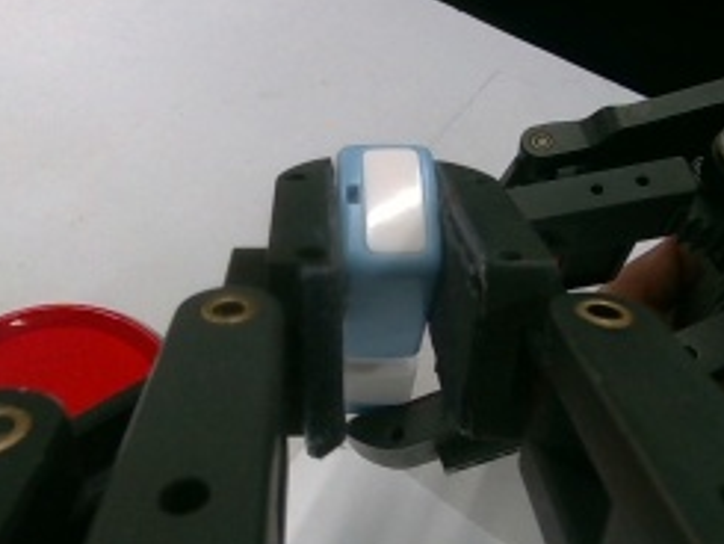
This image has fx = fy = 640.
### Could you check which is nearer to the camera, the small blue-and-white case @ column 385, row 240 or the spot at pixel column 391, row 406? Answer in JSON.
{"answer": "small blue-and-white case @ column 385, row 240"}

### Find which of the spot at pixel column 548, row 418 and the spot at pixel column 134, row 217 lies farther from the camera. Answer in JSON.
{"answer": "spot at pixel column 134, row 217"}

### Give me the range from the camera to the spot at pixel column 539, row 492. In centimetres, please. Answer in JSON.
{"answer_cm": 8.4}

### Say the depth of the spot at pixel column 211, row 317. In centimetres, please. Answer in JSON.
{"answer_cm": 7.8}

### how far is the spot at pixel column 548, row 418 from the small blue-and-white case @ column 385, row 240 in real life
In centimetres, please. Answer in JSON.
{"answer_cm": 3.6}

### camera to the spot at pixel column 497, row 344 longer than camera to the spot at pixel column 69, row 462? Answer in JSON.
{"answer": true}

